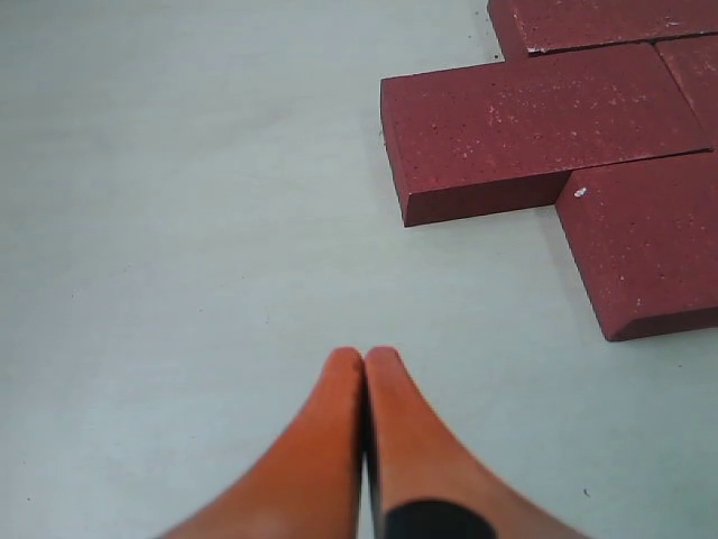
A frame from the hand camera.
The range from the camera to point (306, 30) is 22 inches.
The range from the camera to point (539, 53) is 19 inches.
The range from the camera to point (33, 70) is 21 inches.
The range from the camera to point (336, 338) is 16 inches.
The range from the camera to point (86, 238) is 18 inches.
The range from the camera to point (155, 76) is 21 inches.
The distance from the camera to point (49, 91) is 21 inches.
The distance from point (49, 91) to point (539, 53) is 18 inches.
